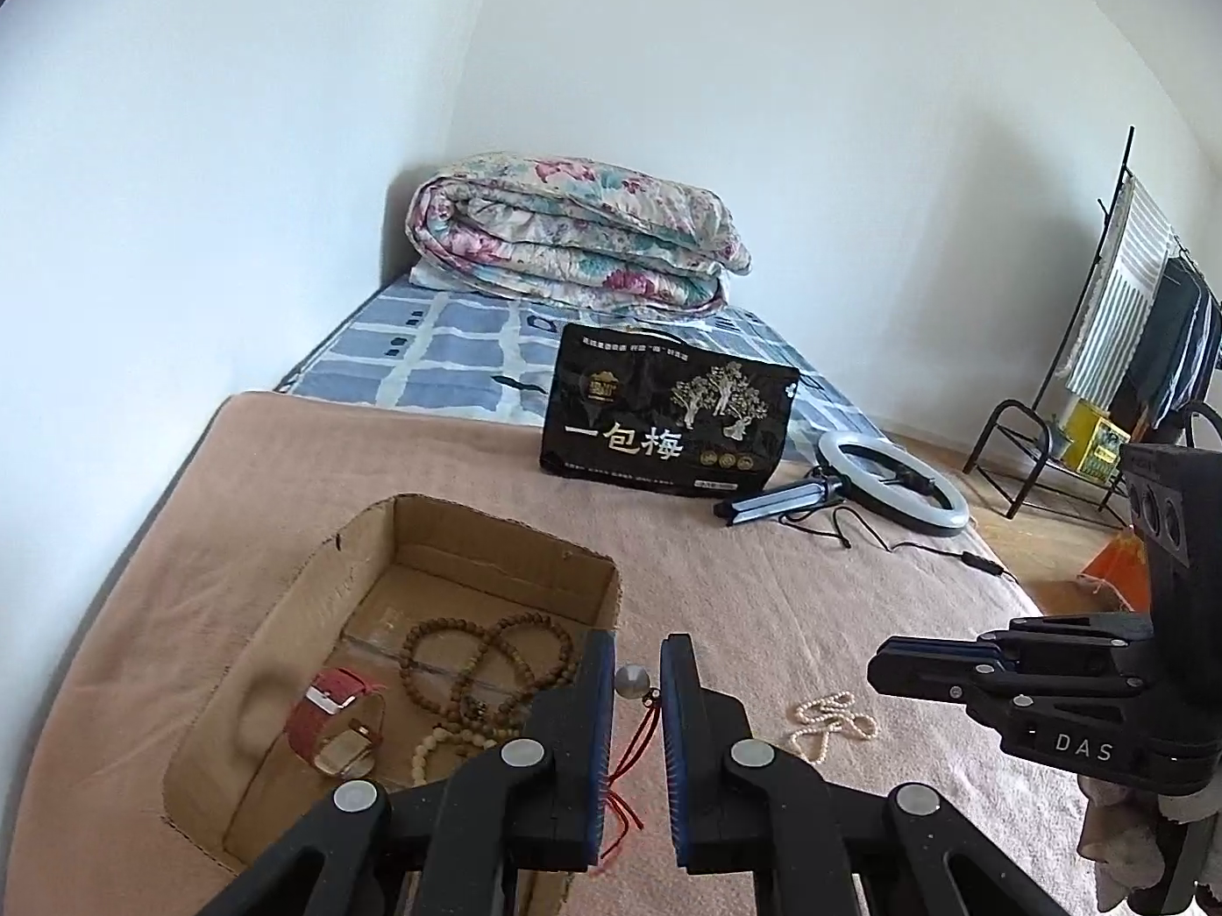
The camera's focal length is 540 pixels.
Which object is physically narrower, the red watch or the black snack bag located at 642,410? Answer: red watch
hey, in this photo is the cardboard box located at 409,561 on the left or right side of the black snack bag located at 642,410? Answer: left
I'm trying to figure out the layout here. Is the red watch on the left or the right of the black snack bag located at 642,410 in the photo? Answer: left
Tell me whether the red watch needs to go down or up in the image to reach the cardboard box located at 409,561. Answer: up
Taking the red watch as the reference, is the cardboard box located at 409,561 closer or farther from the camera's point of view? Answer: farther
